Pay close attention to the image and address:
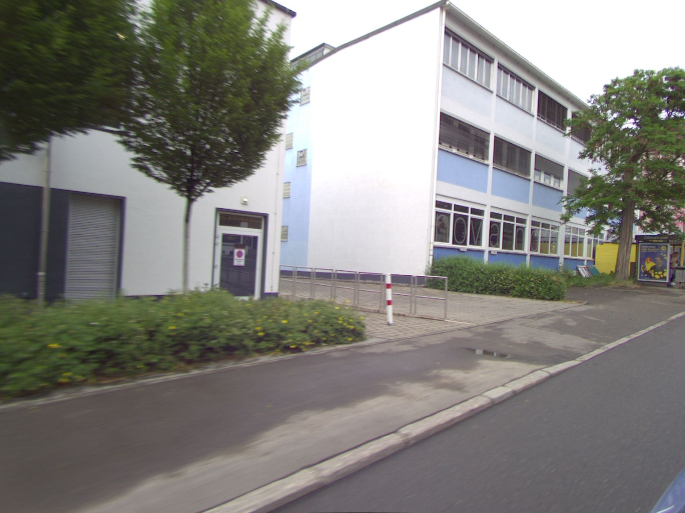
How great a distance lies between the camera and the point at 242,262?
12967 mm

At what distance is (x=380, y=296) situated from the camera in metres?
13.2

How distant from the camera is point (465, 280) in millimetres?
15056

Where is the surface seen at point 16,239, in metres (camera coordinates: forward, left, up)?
(9.44, 6.96, 0.36)

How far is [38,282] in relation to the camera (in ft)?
31.8

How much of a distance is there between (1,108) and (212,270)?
24.2 ft

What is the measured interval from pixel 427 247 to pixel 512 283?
3688mm

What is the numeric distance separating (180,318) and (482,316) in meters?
6.64

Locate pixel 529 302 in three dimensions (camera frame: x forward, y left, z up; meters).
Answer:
(11.68, -5.25, -1.24)

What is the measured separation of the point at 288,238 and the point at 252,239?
11.0 m

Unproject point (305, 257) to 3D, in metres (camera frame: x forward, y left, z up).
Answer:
(22.88, 1.99, -0.04)

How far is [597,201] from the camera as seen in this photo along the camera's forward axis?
19.4 metres

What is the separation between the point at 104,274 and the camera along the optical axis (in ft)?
35.2

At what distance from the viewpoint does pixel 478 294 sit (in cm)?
1347

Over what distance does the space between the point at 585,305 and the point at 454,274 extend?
4.94 m

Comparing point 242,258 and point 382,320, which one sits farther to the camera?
point 242,258

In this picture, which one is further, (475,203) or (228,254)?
(475,203)

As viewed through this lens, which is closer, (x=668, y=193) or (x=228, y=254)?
(x=228, y=254)

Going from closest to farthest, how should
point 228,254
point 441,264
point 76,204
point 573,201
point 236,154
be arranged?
point 236,154, point 76,204, point 228,254, point 441,264, point 573,201

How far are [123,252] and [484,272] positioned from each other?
11.0 meters

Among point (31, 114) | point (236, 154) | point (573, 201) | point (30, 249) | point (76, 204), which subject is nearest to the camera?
point (31, 114)

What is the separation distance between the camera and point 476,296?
12918 millimetres

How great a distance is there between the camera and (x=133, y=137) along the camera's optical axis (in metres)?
6.87
